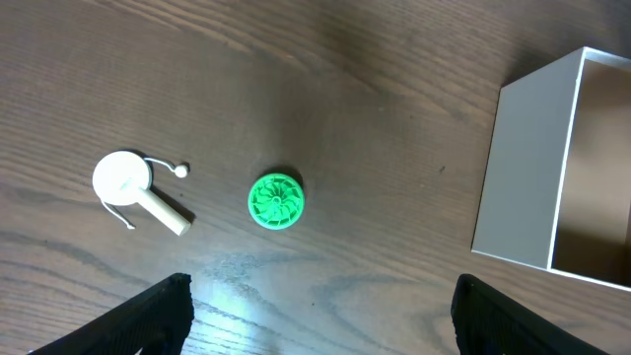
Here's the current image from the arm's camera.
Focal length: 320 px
Q: In this picture, how far from the camera is the surface at (301, 106)? No need to be exact.
A: 331mm
Q: Taking depth into account, what's the distance between the surface at (472, 39) and the surface at (301, 106)? No need to be exact.
A: 211mm
Q: How far is the surface at (227, 246) from me, looking through this camera? No need to be exact.
A: 313mm
Q: Can you tell how far the surface at (377, 236) is from the camera? No need to be exact.
A: 332mm
Q: Any idea how far the surface at (234, 104) is from the surface at (247, 219)? No need to be exact.
A: 117mm
Q: More than 130mm between the camera and the surface at (234, 104)?
A: yep
Q: In this image, which is closer: the surface at (48, 299) or the surface at (472, 39)?
A: the surface at (48, 299)
Q: Has the surface at (247, 219) got more than 150mm of space between it and the camera?
A: yep
